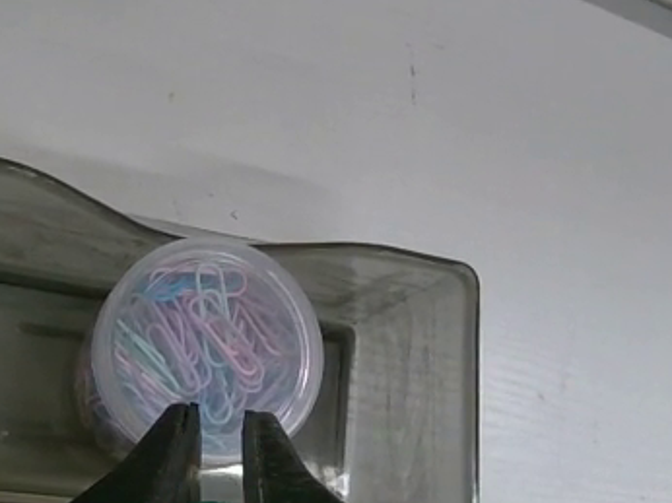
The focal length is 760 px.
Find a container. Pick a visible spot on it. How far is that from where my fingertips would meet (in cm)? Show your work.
Where the fingertips would meet: pixel (224, 424), depth ≈ 14.9 cm
Container: pixel (206, 325), depth ≈ 19.3 cm
Forward = object depth - fingertip depth = 19.3 - 14.9 = 4.4 cm
Right of the fingertips ≈ -0.6 cm
Down from the fingertips ≈ -2.0 cm
Total distance = √(forward² + right² + down²) = √(4.4² + (-0.6)² + (-2.0)²) = 4.9 cm
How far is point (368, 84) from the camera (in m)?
0.282
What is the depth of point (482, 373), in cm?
28.5
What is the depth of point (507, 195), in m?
0.299
